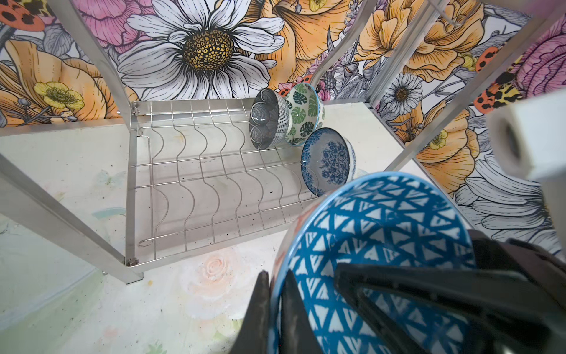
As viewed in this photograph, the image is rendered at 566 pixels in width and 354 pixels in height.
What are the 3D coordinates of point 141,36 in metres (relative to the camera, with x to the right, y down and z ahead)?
(-0.239, -0.224, 0.354)

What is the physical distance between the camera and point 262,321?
6.3 centimetres

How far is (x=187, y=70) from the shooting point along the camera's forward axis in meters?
0.427

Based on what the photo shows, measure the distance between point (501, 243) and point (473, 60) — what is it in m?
0.593

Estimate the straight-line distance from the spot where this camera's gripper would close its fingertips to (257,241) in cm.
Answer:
26.0

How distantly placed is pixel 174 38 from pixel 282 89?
0.940 feet

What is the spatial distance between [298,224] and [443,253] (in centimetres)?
9.7

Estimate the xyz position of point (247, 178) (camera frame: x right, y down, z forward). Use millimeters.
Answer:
(-59, 14, 409)

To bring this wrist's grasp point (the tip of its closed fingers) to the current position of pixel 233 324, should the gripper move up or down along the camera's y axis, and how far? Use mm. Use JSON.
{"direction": "down", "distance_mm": 148}

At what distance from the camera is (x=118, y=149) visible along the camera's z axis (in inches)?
15.14

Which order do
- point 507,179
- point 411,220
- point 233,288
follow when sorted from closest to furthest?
point 411,220 < point 233,288 < point 507,179

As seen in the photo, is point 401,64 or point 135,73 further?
point 401,64

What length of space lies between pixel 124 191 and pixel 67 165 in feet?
0.365

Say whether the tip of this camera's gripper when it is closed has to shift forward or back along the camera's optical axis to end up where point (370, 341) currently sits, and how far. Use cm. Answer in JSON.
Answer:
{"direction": "forward", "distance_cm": 2.4}

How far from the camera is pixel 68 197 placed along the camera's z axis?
1.045ft

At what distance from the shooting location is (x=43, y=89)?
0.358m

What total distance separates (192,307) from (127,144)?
312 millimetres

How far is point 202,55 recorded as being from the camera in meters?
0.415

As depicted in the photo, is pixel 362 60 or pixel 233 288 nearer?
pixel 233 288

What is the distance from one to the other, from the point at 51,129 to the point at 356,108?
761 millimetres

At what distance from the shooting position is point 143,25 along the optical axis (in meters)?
0.342

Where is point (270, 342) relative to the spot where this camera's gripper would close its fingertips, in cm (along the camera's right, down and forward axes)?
(-0.1, -0.2, -3.4)

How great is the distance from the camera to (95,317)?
0.817ft

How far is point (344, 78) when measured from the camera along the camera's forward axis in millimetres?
631

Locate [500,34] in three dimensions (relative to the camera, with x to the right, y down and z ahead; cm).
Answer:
(49.4, -28.0, 43.6)

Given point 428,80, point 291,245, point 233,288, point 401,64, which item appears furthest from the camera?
point 401,64
